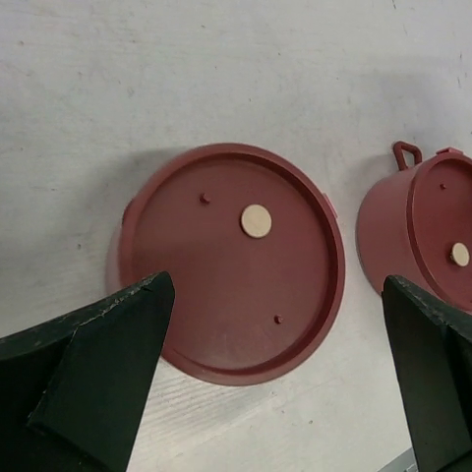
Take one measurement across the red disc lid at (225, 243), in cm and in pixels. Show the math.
Real size ≈ 14.1 cm
Endpoints: (177, 158), (295, 366)
Apparent size = √((295 − 177)² + (366 − 158)²) = 239 px
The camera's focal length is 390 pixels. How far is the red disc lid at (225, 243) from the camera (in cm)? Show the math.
Distance = focal length × real size ÷ apparent size = 390 × 14.1 ÷ 239 = 23.0 cm
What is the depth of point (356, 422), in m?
0.334
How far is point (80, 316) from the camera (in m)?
0.100
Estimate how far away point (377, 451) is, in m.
0.340
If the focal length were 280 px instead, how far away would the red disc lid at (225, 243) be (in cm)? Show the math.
Distance = focal length × real size ÷ apparent size = 280 × 14.1 ÷ 239 = 16.5 cm
